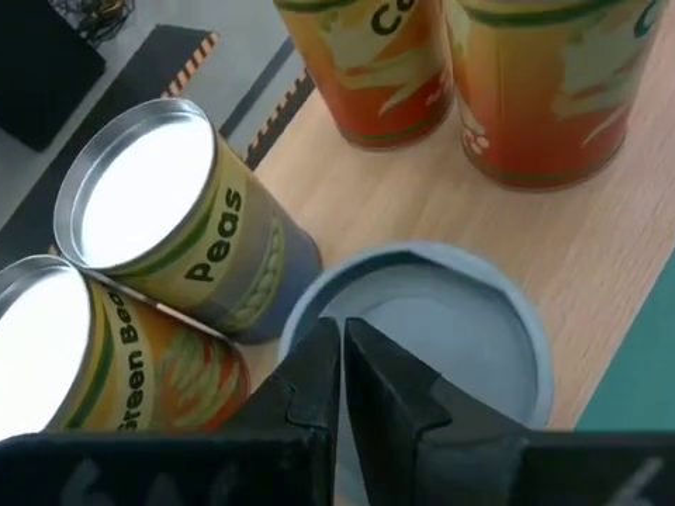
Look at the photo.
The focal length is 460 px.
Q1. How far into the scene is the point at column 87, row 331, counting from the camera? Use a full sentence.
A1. The point at column 87, row 331 appears at a camera distance of 12.6 cm.

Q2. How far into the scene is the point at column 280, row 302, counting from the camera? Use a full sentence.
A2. The point at column 280, row 302 appears at a camera distance of 19.4 cm.

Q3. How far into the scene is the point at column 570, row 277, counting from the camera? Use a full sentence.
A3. The point at column 570, row 277 appears at a camera distance of 18.6 cm.

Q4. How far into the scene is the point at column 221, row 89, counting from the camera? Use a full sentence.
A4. The point at column 221, row 89 appears at a camera distance of 188.1 cm.

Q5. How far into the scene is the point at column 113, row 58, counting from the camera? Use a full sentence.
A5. The point at column 113, row 58 appears at a camera distance of 228.4 cm.

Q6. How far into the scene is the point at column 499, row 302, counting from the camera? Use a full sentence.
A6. The point at column 499, row 302 appears at a camera distance of 11.8 cm.

